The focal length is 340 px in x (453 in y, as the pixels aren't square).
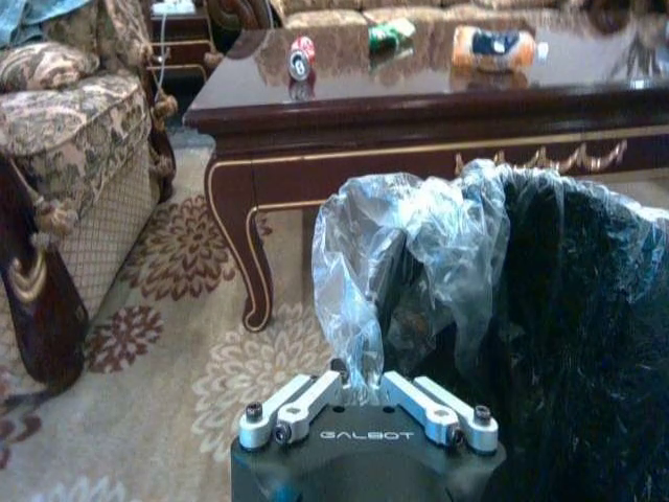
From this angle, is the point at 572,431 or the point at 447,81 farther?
the point at 447,81

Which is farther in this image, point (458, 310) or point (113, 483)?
point (113, 483)

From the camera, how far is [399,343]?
19.8 cm

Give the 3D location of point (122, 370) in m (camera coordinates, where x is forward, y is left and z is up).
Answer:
(0.945, 0.606, -0.247)

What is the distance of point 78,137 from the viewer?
88.7 cm

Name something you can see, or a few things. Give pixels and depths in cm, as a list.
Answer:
- trash bin (544, 336): 23.5 cm

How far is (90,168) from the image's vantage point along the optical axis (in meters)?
0.912

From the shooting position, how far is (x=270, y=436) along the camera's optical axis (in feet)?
0.396

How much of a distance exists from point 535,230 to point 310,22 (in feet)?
6.233

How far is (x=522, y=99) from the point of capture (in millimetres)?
764

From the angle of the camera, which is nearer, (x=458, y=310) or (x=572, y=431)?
(x=458, y=310)

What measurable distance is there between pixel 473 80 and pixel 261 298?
697 mm

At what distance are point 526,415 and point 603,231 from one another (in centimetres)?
10.6

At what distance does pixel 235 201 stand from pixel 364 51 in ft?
1.736

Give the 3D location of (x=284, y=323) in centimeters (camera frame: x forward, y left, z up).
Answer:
(104.9, 16.7, -16.3)

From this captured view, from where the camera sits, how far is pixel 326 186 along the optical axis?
2.760 ft

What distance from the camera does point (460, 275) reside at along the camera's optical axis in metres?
0.197

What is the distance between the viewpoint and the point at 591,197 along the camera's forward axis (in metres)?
0.223
